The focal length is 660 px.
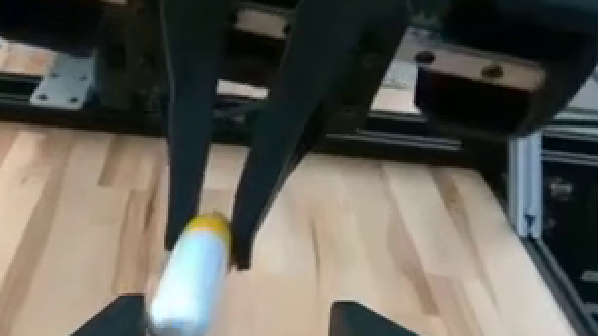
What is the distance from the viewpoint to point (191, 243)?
132 millimetres

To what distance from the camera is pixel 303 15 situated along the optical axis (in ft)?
0.59

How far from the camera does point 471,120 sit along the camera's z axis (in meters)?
0.23

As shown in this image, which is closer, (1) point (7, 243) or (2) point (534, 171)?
(1) point (7, 243)

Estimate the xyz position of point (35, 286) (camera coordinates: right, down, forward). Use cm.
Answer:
(-18.1, 8.1, 42.6)

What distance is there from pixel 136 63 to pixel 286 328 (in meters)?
0.28

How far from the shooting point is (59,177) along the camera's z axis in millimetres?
548

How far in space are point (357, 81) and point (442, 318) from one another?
327mm

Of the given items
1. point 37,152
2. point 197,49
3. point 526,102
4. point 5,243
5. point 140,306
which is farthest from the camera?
point 37,152

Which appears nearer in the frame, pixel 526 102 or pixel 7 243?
pixel 526 102

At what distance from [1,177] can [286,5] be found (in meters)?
0.42

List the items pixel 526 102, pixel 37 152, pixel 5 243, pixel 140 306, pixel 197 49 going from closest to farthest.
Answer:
pixel 140 306 → pixel 197 49 → pixel 526 102 → pixel 5 243 → pixel 37 152

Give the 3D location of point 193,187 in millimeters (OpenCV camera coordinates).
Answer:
(-27, 5, 163)

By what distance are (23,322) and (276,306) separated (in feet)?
0.57

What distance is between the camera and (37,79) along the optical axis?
0.66 metres

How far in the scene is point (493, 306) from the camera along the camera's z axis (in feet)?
1.67

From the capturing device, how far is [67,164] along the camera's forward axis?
566 mm

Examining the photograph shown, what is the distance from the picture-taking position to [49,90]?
24.98 inches

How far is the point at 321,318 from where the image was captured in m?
0.46

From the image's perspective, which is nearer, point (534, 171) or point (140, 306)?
point (140, 306)

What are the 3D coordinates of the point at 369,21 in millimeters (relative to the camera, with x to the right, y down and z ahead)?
(18, -38, 181)

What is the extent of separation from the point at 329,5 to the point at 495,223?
1.550 feet

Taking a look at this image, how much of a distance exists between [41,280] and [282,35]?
1.016 feet
